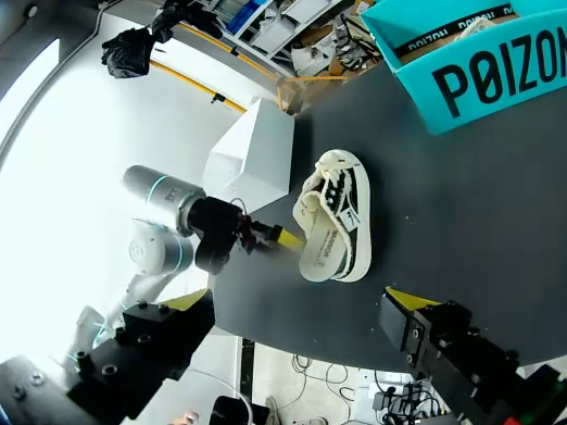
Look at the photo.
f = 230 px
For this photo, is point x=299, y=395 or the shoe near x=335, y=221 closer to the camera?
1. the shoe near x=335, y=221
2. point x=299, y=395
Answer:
1. the shoe near x=335, y=221
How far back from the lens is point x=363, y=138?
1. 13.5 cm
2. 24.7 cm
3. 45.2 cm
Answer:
3. 45.2 cm
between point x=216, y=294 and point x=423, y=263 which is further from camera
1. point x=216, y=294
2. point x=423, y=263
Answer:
1. point x=216, y=294
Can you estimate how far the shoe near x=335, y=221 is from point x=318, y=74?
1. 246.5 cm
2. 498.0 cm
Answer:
1. 246.5 cm
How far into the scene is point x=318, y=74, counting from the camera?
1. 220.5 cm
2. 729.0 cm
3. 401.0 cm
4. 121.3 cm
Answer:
1. 220.5 cm
